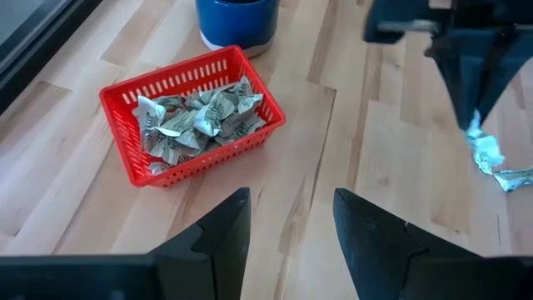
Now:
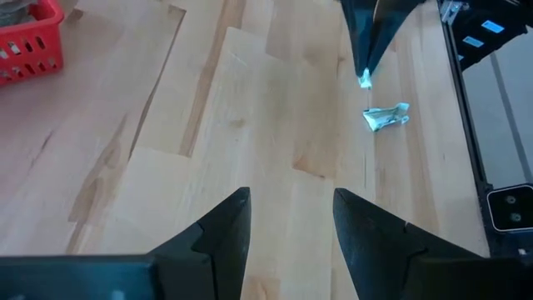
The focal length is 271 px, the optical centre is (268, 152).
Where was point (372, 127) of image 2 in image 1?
[504, 188]
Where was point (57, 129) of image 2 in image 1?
[264, 186]
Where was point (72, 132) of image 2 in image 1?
[273, 188]
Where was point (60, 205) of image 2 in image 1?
[272, 240]
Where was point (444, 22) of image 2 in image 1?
out of view
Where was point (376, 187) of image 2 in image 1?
[512, 245]
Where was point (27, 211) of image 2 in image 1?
[255, 243]
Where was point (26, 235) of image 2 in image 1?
[256, 259]
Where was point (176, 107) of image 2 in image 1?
[337, 170]
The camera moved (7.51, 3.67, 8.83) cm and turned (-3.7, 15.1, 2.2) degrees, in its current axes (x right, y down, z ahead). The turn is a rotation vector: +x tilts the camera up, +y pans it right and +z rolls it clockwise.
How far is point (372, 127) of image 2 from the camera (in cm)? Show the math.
Same point in image 1: (504, 188)
Lens distortion: small
Without the rotation = (504, 188) rotated by (3.7, -15.1, -2.2) degrees = (400, 160)
Shift in y = 160 − 127 = 33 px
Pixels from centre = 160 − 152 = 8 px
Depth = (focal length × move down − pixels from centre × move ahead) / shift = (271 × 3.67 − 8 × 8.83) / 33 = (994.57 − 70.64) / 33 = 923.93 / 33 = 28.0 cm
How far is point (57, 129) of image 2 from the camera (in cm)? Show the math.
Same point in image 1: (264, 186)
Lens distortion: small
Without the rotation = (264, 186) rotated by (3.7, -15.1, -2.2) degrees = (192, 171)
Shift in x = 192 − 57 = 135 px
Pixels from centre = 192 − 268 = -76 px
Depth = (focal length × move right − pixels from centre × move ahead) / shift = (271 × 7.51 − (-76) × 8.83) / 135 = (2035.21 − (-671.08)) / 135 = 2706.29 / 135 = 20.0 cm
